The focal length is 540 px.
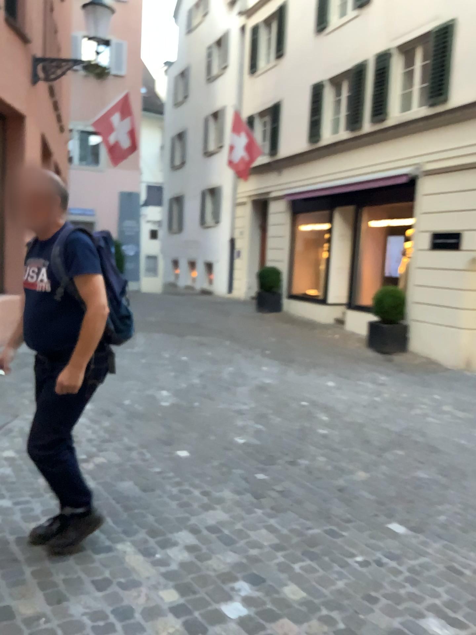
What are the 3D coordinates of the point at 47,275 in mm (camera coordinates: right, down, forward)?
(-772, -143, 2182)

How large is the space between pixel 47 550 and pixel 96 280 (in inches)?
47.1

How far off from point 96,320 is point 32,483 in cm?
142

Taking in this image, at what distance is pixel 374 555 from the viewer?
8.98ft

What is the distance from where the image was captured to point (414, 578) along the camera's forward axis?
101 inches

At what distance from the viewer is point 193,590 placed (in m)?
2.20

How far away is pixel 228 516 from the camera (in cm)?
294

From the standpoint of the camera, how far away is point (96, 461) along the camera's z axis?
3465mm

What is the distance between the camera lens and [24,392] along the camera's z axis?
4785 mm

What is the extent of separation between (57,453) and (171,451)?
169 centimetres

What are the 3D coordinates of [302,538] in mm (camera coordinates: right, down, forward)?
(341, 1187, 2799)

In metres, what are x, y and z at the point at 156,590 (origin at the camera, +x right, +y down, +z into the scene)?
(-0.33, 1.13, 2.17)

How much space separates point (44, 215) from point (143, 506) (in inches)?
64.3

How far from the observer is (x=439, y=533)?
3.13 metres

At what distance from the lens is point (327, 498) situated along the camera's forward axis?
134 inches

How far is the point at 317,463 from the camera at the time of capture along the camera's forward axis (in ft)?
13.2

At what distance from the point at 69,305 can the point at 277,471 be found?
2174 millimetres
